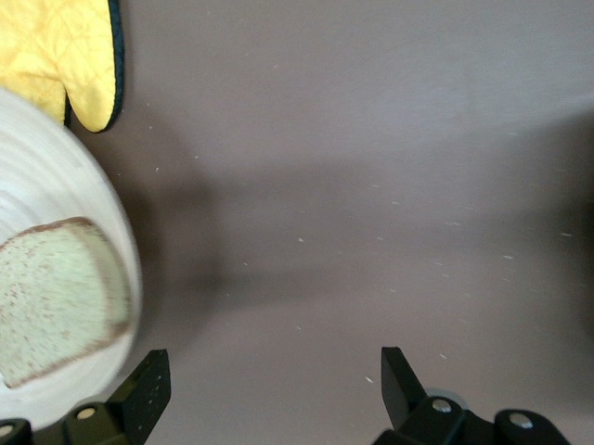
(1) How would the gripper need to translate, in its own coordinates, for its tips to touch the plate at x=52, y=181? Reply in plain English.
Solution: 201 mm to the left, 80 mm up and 156 mm forward from the fingertips.
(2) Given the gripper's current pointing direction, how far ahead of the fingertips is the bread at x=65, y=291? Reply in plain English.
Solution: Something like 121 mm.
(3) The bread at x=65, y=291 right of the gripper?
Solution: Nope.
